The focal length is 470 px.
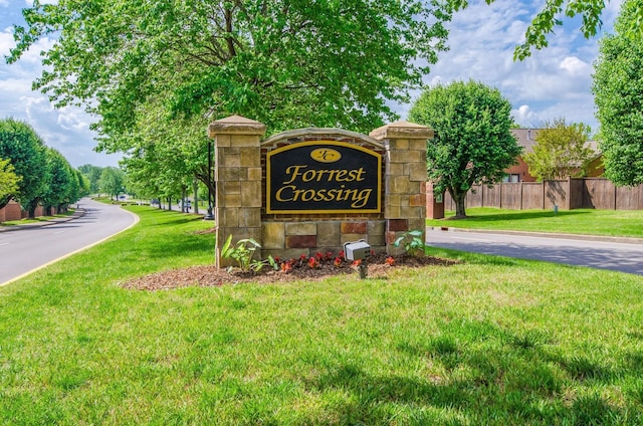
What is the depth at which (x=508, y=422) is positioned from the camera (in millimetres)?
2654

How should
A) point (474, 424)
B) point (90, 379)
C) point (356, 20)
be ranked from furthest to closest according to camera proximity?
point (356, 20), point (90, 379), point (474, 424)

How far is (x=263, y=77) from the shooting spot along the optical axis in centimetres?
1147

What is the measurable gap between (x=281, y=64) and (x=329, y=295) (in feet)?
26.2

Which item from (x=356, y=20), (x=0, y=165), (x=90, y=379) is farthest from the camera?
(x=0, y=165)

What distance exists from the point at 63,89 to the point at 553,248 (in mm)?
14255

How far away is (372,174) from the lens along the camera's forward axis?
8.22m

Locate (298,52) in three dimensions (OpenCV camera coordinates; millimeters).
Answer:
(-562, -3985, 11578)

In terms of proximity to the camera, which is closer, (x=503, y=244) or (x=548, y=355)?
(x=548, y=355)

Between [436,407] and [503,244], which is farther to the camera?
[503,244]

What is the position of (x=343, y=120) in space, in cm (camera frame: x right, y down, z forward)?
(59, -255, 1276)

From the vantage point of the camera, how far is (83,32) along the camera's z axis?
12.2m

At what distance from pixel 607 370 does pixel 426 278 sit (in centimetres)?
329

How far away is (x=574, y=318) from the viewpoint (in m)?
4.54

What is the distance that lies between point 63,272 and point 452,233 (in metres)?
14.0

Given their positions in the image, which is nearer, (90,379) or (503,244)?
(90,379)

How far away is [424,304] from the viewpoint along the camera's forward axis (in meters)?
5.12

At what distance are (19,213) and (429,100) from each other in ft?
133

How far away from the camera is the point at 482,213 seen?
98.0ft

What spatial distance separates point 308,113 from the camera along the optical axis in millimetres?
13484

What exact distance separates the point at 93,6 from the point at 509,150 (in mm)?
20862

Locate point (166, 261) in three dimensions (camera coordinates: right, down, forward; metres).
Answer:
(-3.20, 1.00, 9.59)

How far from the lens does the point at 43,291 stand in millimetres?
6719
